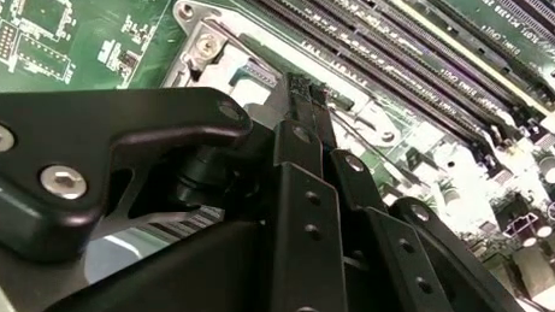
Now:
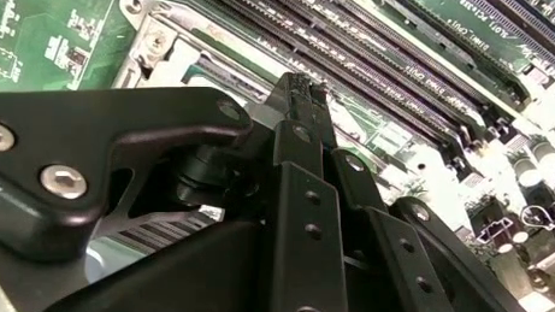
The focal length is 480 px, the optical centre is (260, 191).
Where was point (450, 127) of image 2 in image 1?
[481, 126]
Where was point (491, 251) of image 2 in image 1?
[514, 245]
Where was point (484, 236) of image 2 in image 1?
[510, 231]
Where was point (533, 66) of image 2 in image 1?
out of view
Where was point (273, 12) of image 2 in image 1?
[318, 18]
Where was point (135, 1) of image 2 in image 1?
[187, 7]
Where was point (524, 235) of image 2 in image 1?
[548, 229]
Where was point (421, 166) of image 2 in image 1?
[451, 164]
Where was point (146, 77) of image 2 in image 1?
[195, 79]
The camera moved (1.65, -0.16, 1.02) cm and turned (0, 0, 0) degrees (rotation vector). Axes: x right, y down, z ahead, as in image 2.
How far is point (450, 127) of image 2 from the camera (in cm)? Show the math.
In image 1: (481, 126)
Lens distortion: small
With the camera's turn undone = (481, 126) rotated by (0, 0, 0) degrees = (481, 126)
Shift in x = 481 - 450 = 31 px
Pixels from centre = 481 - 260 = 221 px
Depth = (focal length * move right - pixels from centre * move ahead) / shift = (480 * 1.65 - 221 * 1.02) / 31 = (792 - 225.42) / 31 = 566.58 / 31 = 18.3 cm
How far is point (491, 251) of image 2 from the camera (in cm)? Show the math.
In image 1: (514, 245)
Lens distortion: small
With the camera's turn undone = (514, 245) rotated by (0, 0, 0) degrees = (514, 245)
Shift in x = 514 - 491 = 23 px
Pixels from centre = 514 - 260 = 254 px
Depth = (focal length * move right - pixels from centre * move ahead) / shift = (480 * 1.65 - 254 * 1.02) / 23 = (792 - 259.08) / 23 = 532.92 / 23 = 23.2 cm
